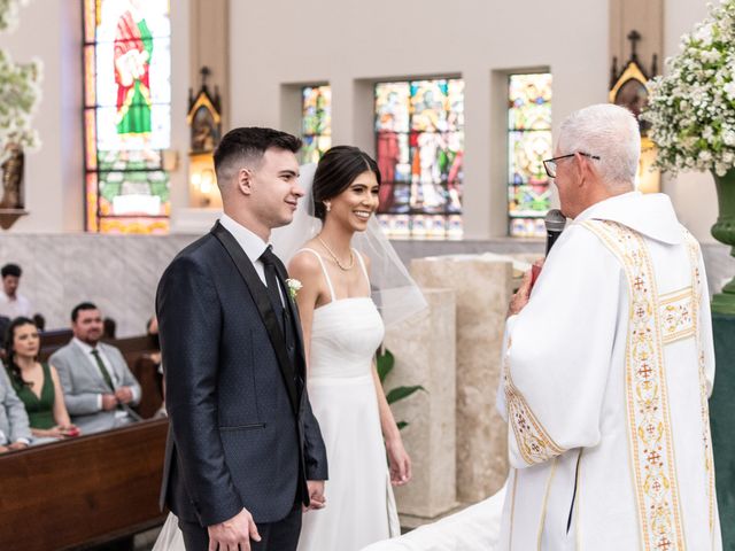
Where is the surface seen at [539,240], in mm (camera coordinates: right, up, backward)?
(1891, 386, -12742)

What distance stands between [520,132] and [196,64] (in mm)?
4401

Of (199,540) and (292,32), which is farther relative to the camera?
(292,32)

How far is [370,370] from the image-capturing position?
3.94 metres

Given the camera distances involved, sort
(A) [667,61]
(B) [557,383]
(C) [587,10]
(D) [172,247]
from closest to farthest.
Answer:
(B) [557,383] → (A) [667,61] → (C) [587,10] → (D) [172,247]

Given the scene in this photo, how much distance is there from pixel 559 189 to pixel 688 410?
0.62 m

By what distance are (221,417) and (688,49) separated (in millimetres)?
2047

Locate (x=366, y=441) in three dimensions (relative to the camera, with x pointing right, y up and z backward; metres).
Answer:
(0.00, -0.56, -3.88)

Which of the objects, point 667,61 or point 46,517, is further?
point 46,517

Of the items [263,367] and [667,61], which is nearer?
[263,367]

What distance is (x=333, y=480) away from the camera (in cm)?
383

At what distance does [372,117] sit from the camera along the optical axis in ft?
46.5

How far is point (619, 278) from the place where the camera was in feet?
8.74

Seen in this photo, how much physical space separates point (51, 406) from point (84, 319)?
74cm

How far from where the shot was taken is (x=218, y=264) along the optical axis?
2814 millimetres

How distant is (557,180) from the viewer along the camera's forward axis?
9.03 feet

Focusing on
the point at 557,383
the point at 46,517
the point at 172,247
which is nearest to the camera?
the point at 557,383

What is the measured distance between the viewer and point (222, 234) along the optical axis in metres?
2.87

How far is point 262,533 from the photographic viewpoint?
284 cm

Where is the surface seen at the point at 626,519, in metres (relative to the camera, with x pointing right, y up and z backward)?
(0.61, -0.57, -2.72)

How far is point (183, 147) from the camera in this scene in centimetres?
1505

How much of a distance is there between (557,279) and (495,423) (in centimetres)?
435

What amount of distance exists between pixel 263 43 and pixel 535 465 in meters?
12.4
